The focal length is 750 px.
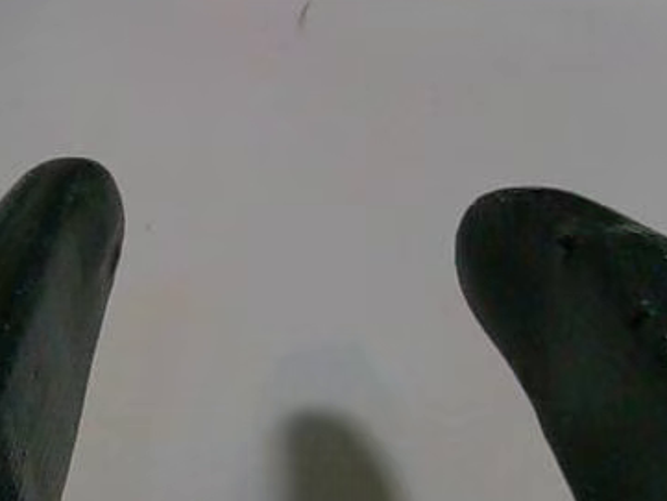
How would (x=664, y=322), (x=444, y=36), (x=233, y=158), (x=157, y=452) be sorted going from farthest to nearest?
(x=444, y=36)
(x=233, y=158)
(x=157, y=452)
(x=664, y=322)

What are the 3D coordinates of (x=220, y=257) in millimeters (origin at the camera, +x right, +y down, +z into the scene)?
(-25, 2, 165)

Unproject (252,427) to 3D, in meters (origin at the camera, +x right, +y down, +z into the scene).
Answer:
(-0.014, 0.030, 0.131)

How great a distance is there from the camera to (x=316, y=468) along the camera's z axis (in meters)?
0.13

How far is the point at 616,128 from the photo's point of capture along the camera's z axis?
0.23 metres

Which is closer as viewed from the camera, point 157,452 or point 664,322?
point 664,322

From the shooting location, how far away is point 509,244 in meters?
0.10

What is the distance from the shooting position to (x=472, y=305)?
0.364ft

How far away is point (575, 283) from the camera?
0.08 metres

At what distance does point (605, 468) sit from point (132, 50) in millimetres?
219

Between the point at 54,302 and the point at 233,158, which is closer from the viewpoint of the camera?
the point at 54,302

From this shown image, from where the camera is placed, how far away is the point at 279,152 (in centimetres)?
20.4

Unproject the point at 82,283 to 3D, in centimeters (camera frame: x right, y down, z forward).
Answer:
(-2.8, 0.4, 8.3)

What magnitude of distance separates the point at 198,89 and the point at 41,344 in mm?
177

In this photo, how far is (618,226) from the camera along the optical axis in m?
0.08

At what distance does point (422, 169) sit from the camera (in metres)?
0.20

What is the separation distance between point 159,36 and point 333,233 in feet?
0.44

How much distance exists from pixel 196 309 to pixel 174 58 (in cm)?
12.9

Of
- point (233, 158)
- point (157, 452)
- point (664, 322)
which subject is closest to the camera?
point (664, 322)

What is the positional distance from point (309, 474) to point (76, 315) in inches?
2.30

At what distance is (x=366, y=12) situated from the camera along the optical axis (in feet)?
0.97

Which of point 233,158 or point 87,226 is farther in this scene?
point 233,158

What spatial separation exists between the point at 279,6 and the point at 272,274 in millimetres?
170
